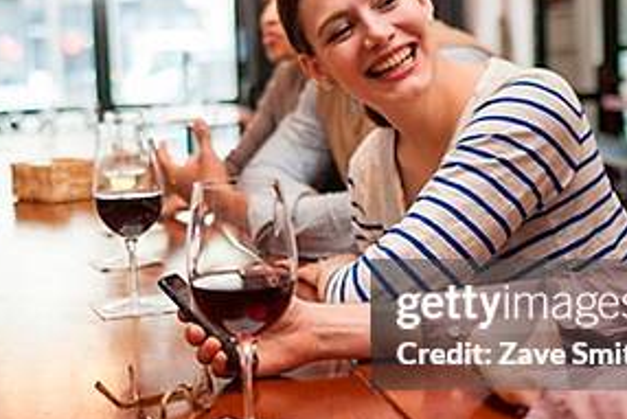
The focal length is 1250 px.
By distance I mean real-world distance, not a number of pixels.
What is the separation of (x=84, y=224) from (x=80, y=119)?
572 centimetres

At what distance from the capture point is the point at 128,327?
4.74ft

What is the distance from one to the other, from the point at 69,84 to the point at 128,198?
6.98 meters

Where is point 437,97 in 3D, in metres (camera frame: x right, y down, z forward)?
(0.16, -0.14, 1.62)

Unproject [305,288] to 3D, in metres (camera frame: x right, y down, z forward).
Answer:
(-0.01, 0.10, 1.59)

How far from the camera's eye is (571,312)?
3.97 feet

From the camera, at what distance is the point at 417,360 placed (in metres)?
1.19

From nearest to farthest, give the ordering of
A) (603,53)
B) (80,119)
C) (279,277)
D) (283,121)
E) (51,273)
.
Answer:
(279,277)
(51,273)
(283,121)
(603,53)
(80,119)

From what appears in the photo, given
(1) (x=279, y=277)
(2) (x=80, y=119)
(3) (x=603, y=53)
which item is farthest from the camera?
(2) (x=80, y=119)

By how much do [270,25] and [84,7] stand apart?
206 inches

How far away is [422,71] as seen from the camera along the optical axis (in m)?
1.62

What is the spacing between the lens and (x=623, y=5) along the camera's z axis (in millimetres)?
6446

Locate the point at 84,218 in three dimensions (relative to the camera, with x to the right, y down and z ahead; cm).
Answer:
(-45, 2, 241)

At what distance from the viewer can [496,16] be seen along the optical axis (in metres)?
8.24

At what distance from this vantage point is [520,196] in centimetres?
146

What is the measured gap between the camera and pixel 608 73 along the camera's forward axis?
233 inches

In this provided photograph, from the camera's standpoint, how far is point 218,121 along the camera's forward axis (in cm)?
708

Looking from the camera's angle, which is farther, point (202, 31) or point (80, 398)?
point (202, 31)

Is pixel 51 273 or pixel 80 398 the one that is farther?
pixel 51 273

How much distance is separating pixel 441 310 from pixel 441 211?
247 mm

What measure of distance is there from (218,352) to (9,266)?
32.1 inches

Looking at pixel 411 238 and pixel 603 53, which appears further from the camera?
pixel 603 53

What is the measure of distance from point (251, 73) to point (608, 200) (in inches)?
272
